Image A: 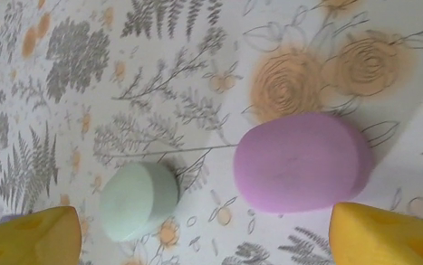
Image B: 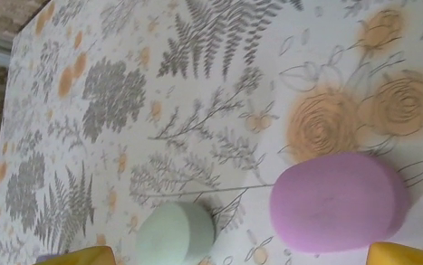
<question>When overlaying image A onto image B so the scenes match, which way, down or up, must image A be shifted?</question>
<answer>down</answer>
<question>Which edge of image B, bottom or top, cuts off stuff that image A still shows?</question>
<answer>bottom</answer>
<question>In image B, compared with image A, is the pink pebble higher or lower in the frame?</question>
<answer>lower</answer>
